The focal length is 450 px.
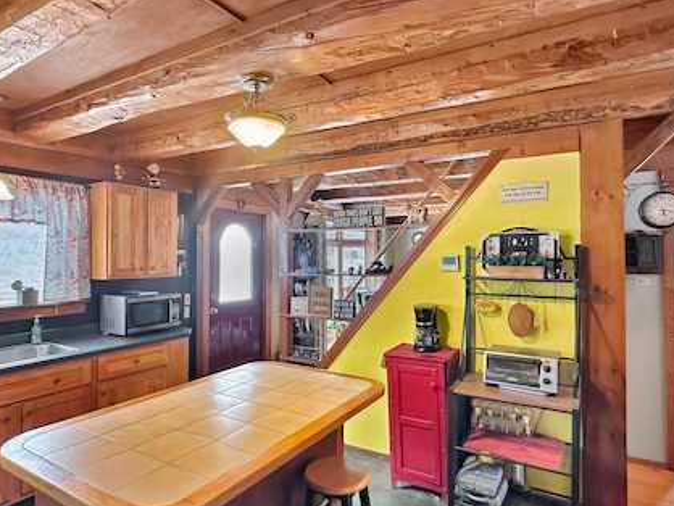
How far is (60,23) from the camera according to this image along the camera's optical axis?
1.42 meters

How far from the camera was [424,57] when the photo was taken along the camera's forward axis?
2.15 m

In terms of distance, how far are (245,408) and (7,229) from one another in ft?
8.14

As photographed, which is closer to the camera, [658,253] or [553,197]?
[553,197]

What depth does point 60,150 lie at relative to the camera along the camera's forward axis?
3376 millimetres

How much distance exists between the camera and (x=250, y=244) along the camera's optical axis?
5.69 metres

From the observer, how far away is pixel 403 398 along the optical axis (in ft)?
10.1

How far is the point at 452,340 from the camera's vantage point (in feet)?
10.8

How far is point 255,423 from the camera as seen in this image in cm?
176

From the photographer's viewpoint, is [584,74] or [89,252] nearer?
[584,74]

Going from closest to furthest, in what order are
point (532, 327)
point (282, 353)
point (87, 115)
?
point (87, 115), point (532, 327), point (282, 353)

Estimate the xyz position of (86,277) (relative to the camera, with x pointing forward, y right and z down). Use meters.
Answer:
(3.64, -2.05, 0.20)

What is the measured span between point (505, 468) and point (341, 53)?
2756 mm

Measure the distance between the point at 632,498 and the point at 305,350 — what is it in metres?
3.61

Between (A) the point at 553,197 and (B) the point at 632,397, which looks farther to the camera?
(B) the point at 632,397

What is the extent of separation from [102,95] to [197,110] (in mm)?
676

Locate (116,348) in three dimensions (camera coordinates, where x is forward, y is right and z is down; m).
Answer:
(3.29, -1.61, 0.69)

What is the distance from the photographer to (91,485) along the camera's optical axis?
4.26ft

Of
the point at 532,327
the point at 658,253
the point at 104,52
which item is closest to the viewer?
the point at 104,52

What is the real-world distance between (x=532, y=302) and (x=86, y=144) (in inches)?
138

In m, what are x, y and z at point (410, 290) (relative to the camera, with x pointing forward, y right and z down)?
(3.48, 0.55, 0.28)

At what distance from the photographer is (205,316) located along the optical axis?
15.6 feet

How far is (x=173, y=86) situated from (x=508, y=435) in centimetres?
281
